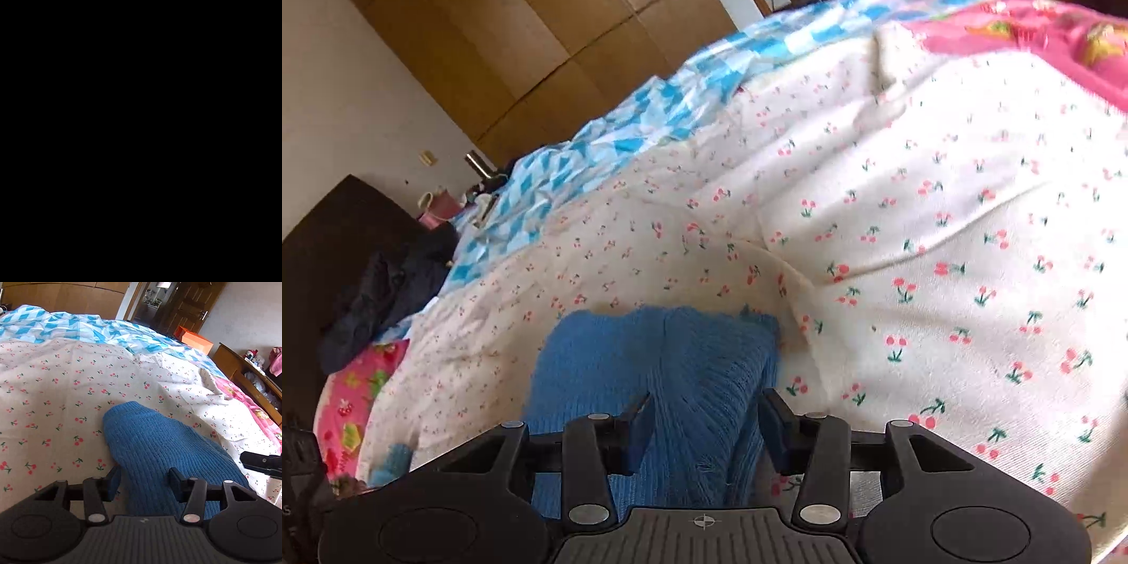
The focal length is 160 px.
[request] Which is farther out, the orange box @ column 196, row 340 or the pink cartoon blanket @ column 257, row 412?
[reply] The orange box.
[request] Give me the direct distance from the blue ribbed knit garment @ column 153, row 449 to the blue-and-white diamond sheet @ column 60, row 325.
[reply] ~0.686 m.
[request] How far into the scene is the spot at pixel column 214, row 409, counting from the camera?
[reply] ~0.401 m.
